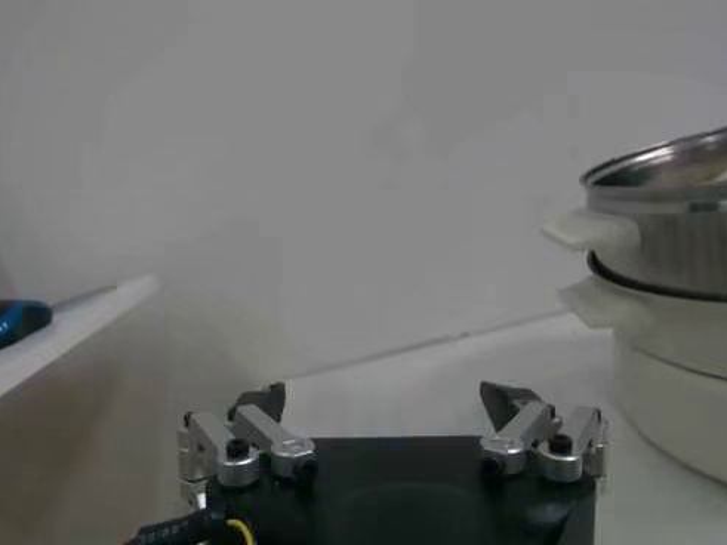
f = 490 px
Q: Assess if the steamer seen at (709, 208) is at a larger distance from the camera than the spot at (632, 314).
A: no
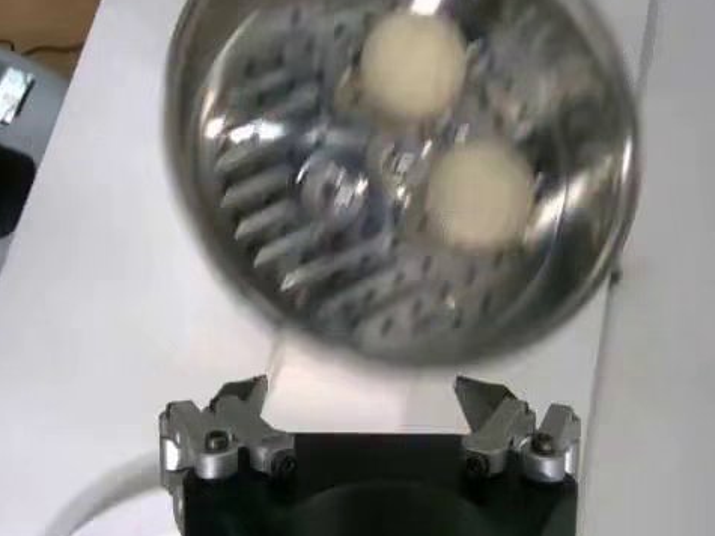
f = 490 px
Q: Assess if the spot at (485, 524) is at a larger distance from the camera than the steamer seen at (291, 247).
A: no
